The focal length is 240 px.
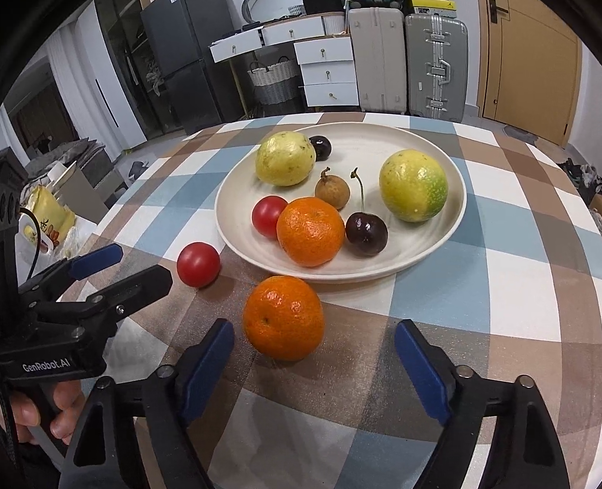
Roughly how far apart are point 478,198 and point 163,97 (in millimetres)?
2577

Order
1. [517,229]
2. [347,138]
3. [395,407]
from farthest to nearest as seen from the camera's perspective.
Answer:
[347,138], [517,229], [395,407]

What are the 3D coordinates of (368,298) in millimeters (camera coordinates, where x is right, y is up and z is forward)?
(39, -31, 134)

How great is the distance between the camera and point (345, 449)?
0.082 metres

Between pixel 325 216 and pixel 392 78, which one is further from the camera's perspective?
pixel 392 78

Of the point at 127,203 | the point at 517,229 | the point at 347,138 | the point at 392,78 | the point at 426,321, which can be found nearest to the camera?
the point at 426,321

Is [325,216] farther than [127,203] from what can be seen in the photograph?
No

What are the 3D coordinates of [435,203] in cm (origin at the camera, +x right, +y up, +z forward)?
(8.1, 2.6, 12.9)

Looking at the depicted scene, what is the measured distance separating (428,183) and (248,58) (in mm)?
2012

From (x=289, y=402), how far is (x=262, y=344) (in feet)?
0.121

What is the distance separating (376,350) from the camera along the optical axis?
0.113 metres

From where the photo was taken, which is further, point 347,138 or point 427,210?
point 347,138

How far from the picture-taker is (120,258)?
180 millimetres

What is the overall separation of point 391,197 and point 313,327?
93mm

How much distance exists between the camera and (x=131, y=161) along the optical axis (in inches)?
86.27

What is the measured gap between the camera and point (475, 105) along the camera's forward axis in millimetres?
1253

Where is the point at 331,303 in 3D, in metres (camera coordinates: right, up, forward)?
(0.018, -0.035, 0.137)

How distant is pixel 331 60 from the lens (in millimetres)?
1103

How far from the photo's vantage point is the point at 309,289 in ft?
0.364

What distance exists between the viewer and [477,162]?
7.87 inches

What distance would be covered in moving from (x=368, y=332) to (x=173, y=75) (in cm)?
228.2

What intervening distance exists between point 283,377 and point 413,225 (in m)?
0.129

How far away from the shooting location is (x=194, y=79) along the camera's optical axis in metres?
1.436
